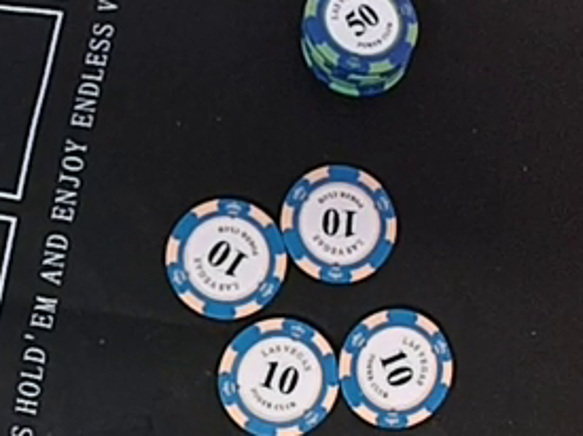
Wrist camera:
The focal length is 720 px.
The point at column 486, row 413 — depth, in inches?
9.5 inches.

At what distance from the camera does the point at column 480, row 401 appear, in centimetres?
24.1 centimetres.

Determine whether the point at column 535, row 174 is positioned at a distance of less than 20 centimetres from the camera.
Nope.

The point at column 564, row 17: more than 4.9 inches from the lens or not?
Yep.

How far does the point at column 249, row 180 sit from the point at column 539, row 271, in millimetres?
109 millimetres.

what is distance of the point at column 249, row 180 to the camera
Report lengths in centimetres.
24.4 centimetres.

